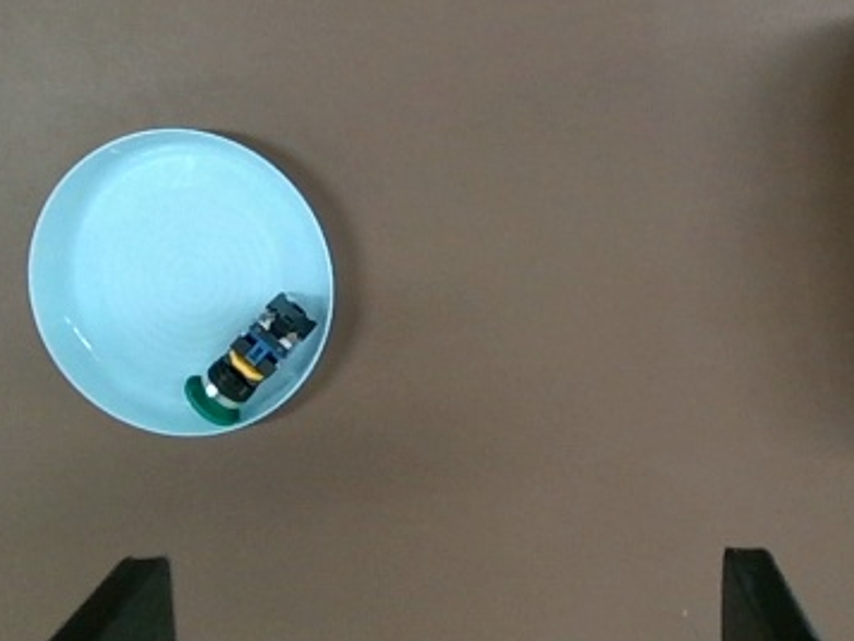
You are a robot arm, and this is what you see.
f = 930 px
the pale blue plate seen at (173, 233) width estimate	7 in
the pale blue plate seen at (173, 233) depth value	22 in
